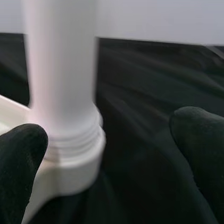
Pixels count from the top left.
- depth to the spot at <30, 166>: 78 mm.
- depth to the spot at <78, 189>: 152 mm.
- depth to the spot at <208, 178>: 74 mm.
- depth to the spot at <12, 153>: 68 mm.
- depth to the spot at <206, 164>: 75 mm.
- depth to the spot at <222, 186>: 71 mm.
